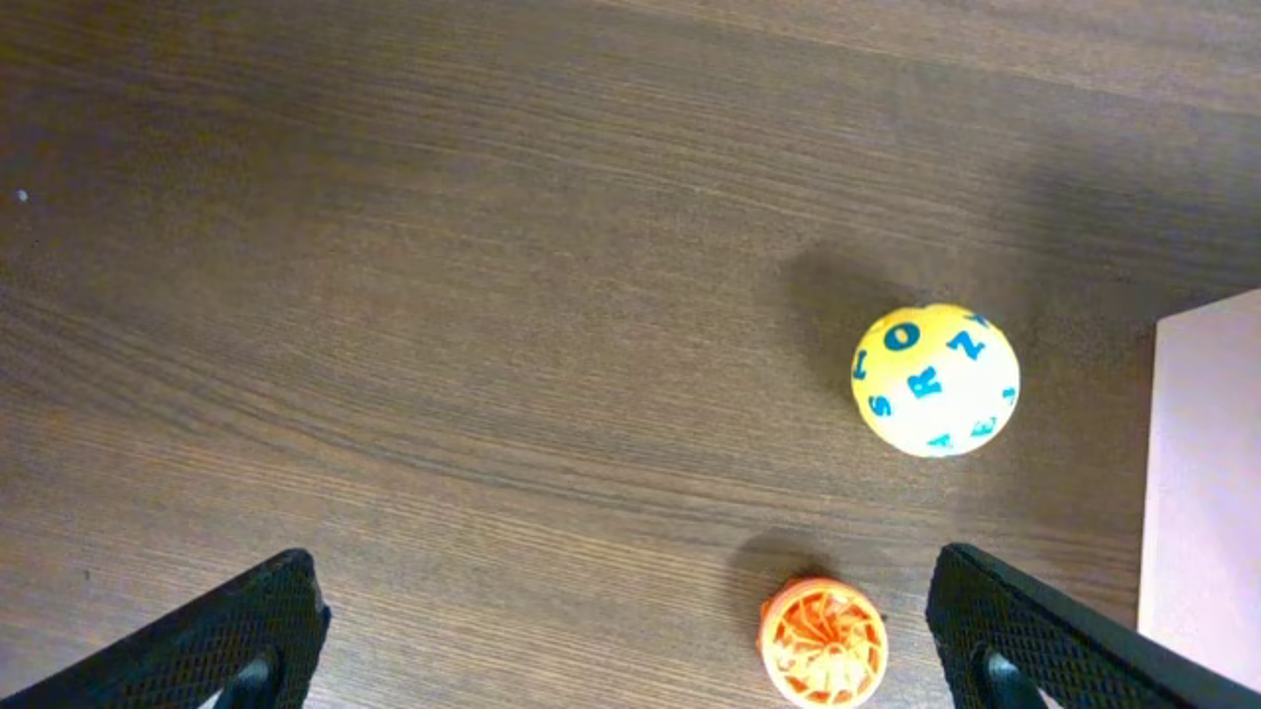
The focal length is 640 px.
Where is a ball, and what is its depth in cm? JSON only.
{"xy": [936, 381], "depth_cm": 24.8}
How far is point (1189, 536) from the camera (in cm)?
26.3
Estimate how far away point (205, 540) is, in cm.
30.3
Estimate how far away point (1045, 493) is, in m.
0.301
